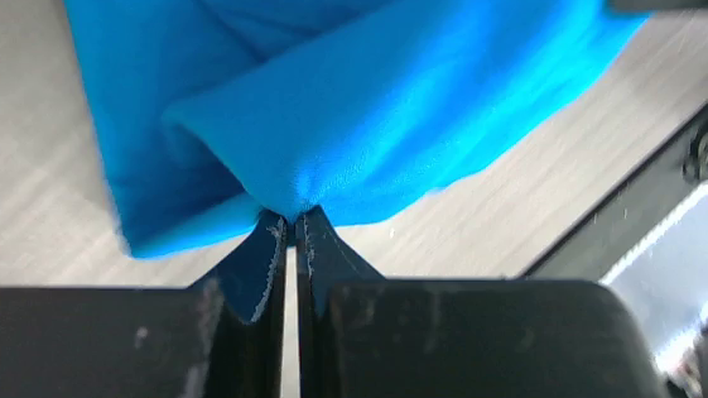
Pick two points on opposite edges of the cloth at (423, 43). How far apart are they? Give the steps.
True size ≈ 22.0 cm
Endpoints: (76, 43), (624, 43)
Size in pixels = 624 − 76 = 548 px
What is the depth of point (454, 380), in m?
0.030
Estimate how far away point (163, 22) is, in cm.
20.9
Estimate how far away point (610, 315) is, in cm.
3.3
